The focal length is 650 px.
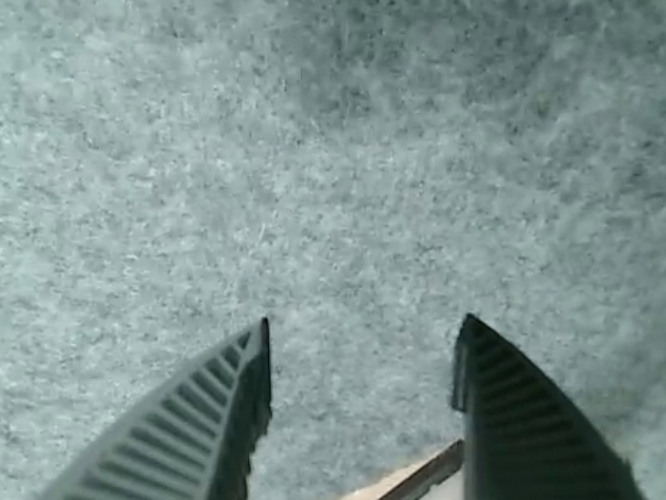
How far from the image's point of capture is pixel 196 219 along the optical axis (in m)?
0.182

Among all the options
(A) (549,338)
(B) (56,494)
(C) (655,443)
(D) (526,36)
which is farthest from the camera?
(C) (655,443)

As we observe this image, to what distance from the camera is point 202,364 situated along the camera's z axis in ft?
0.368

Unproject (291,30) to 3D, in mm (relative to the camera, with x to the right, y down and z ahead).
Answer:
(-10, -54, 158)

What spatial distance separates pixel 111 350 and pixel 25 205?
0.174 feet

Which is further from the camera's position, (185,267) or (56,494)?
(185,267)

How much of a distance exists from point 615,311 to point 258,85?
135mm

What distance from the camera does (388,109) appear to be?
171mm

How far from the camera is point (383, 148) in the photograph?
0.176m

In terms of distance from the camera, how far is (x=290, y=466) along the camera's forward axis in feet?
0.774

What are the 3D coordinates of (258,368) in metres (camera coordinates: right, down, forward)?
(-0.014, 0.022, 0.119)

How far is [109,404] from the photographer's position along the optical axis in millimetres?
213

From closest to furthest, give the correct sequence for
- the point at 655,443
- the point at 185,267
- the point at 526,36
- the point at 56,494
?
the point at 56,494
the point at 526,36
the point at 185,267
the point at 655,443

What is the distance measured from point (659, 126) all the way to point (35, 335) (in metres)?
0.191

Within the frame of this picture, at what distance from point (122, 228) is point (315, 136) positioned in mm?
60

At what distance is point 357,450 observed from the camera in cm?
23.3

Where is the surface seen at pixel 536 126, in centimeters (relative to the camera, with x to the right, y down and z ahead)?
(5.6, -3.4, 17.7)

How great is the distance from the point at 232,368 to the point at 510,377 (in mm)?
47

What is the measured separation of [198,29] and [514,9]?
0.079m

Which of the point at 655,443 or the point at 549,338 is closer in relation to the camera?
the point at 549,338

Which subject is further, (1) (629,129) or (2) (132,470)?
(1) (629,129)

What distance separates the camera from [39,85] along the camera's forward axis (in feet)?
0.520

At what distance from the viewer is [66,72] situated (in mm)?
157
